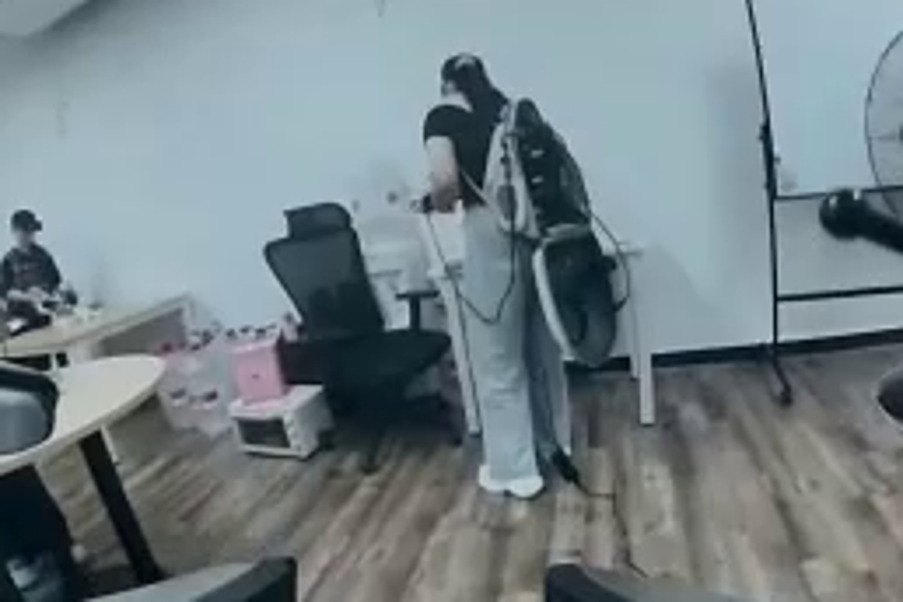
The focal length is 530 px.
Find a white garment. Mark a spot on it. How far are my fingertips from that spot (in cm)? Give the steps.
Where the fingertips would meet: at (394, 559), depth ≈ 10.7 cm
White garment: at (516, 355), depth ≈ 174.1 cm
Ahead = object depth - fingertip depth = 174.1 - 10.7 = 163.4 cm
Right of the fingertips ≈ 30.2 cm
Down from the fingertips ≈ 9.7 cm
Straight-line distance = √(ahead² + right² + down²) = √(163.4² + 30.2² + 9.7²) = 166.5 cm
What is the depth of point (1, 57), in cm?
329.8
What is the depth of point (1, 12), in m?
2.484
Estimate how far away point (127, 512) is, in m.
1.439
